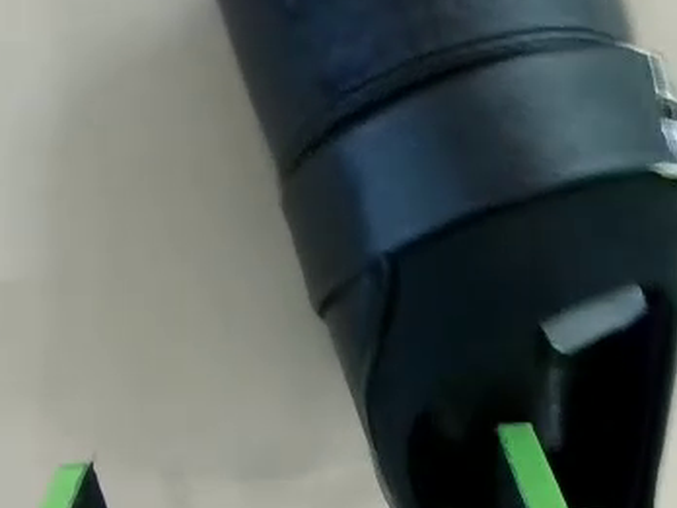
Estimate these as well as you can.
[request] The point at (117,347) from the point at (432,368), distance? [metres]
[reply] 0.117
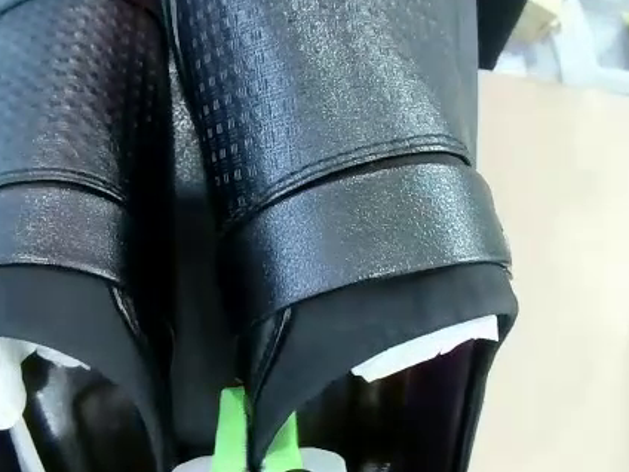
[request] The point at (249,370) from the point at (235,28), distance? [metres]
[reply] 0.075
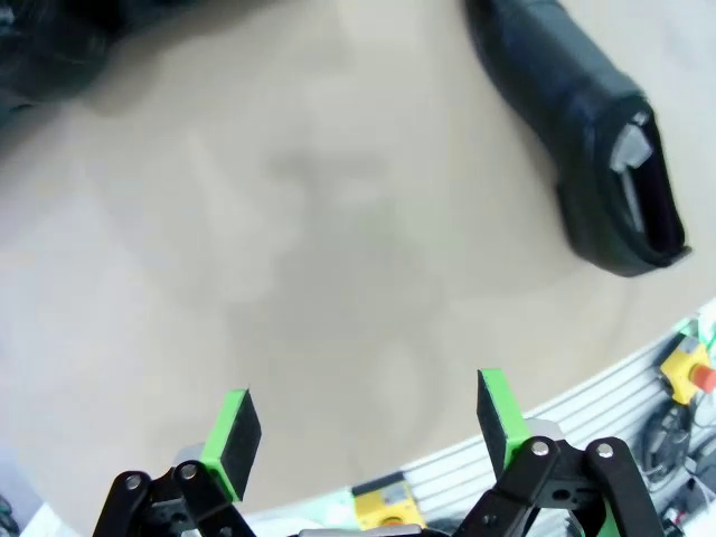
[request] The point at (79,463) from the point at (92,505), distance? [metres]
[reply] 0.057
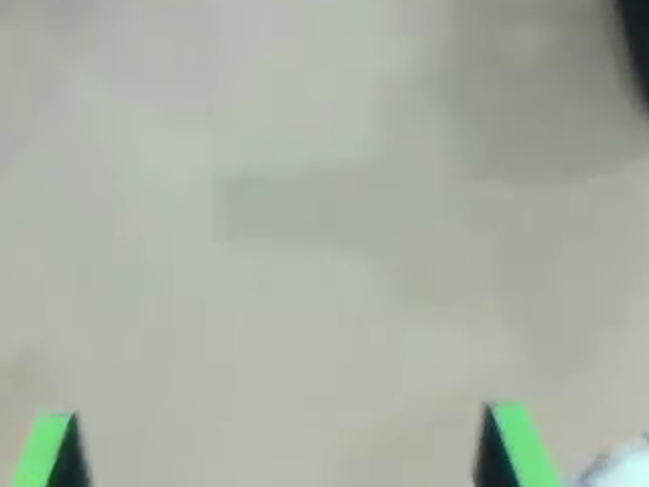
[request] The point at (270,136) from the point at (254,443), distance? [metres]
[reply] 0.146
